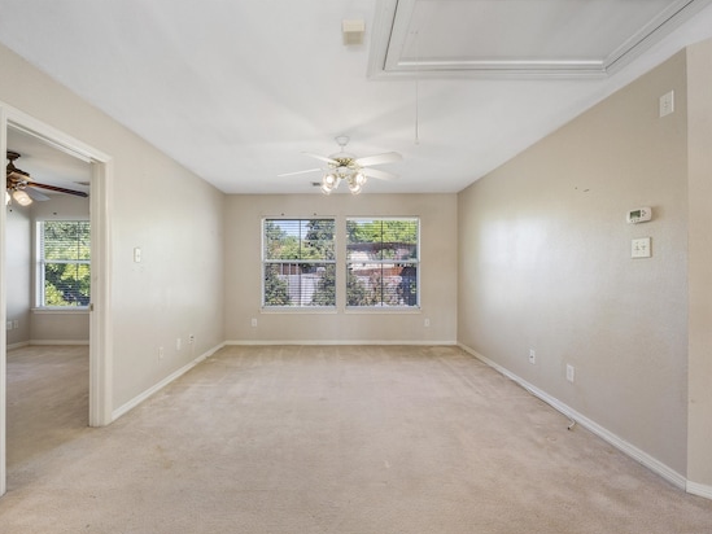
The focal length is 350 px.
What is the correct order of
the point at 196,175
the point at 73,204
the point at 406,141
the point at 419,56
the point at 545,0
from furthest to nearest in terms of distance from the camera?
the point at 73,204, the point at 196,175, the point at 406,141, the point at 419,56, the point at 545,0

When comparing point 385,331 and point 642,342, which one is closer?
point 642,342

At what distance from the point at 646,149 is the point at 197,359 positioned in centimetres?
476

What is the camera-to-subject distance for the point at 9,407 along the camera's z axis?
2.83m

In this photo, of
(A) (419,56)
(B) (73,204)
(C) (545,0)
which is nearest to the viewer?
(C) (545,0)

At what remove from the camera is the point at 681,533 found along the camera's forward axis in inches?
65.1

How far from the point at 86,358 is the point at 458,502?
16.6 ft

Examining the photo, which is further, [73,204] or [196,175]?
[73,204]

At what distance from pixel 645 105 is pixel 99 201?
12.5ft

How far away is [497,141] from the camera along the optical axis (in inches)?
133

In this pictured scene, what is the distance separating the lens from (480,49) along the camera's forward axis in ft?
6.37

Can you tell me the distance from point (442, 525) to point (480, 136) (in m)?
2.96

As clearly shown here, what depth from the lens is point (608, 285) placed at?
8.32 ft

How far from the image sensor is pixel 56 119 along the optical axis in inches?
84.5

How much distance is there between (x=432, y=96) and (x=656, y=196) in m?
1.50

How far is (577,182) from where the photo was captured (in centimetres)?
286

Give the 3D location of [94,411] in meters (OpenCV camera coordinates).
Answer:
(-2.00, 1.10, 2.54)

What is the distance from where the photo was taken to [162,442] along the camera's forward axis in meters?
2.32

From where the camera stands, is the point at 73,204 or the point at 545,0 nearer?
the point at 545,0

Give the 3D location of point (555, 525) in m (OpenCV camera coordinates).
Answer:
(0.93, 1.21, 1.67)

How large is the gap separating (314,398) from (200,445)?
1.11m

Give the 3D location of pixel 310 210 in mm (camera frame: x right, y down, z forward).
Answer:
(-733, -900, 5516)

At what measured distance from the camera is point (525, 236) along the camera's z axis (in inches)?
143
